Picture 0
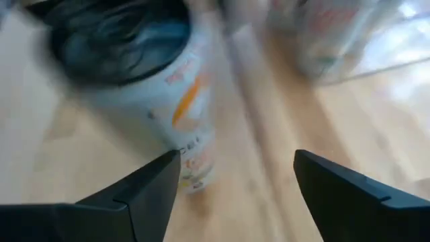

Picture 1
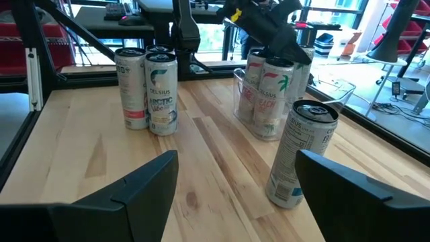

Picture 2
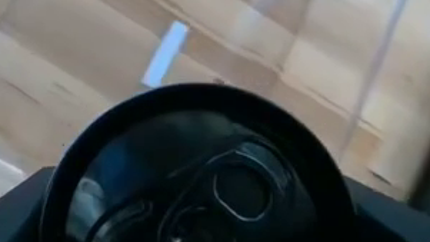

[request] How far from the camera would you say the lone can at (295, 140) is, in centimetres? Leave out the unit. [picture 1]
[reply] 26.3
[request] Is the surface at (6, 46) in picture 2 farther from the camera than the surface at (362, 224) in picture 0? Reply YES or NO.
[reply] YES
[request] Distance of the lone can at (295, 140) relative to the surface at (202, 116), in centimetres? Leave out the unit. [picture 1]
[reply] 29.4
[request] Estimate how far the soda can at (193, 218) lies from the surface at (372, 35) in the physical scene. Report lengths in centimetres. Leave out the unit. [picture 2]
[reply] 23.4
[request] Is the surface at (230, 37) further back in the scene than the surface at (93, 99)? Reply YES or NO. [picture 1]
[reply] YES
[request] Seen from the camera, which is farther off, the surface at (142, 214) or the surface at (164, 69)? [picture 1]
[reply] surface at (164, 69)
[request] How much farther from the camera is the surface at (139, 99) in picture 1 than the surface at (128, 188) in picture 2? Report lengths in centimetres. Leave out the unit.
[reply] 33.2
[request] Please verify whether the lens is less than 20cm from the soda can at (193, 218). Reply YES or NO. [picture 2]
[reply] YES
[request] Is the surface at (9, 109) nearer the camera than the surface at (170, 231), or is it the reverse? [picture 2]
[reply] surface at (170, 231)
